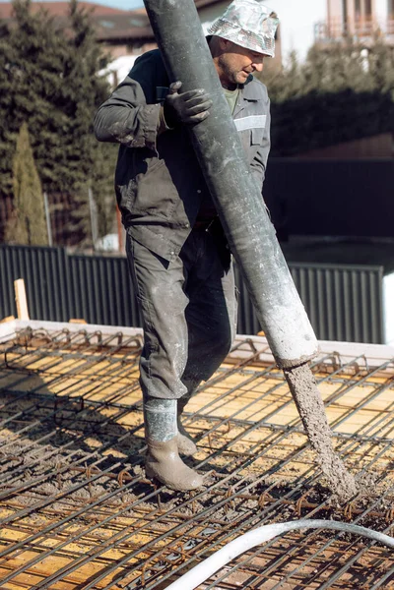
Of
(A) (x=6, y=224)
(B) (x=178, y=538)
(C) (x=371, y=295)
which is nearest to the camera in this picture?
(B) (x=178, y=538)

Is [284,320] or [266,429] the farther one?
[266,429]

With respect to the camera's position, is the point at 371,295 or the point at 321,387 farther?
the point at 371,295

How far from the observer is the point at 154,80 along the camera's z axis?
321 centimetres

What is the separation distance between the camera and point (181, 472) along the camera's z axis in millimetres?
3312

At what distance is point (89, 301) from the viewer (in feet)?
31.0

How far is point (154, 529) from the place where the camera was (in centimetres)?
307

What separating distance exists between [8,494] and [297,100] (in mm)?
23751

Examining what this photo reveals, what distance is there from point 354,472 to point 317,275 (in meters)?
4.48

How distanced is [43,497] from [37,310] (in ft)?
21.8

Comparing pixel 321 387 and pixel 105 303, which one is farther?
pixel 105 303

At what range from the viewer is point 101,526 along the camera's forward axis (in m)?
3.19

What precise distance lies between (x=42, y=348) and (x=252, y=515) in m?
2.78

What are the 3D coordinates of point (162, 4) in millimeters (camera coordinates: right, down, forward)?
(-118, -980, 2953)

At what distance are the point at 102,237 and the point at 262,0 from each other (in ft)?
54.0

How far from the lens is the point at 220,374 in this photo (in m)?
5.00

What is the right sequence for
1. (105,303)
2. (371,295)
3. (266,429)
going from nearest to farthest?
1. (266,429)
2. (371,295)
3. (105,303)

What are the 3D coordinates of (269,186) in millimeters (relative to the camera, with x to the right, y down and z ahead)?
(1597, -2401, 19344)

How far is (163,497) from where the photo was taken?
135 inches

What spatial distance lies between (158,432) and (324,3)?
29.9 meters

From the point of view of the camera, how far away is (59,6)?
36000mm

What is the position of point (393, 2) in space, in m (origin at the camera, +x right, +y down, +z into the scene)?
(7.33, -10.93, 32.72)

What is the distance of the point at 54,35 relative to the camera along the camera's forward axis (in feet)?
60.1
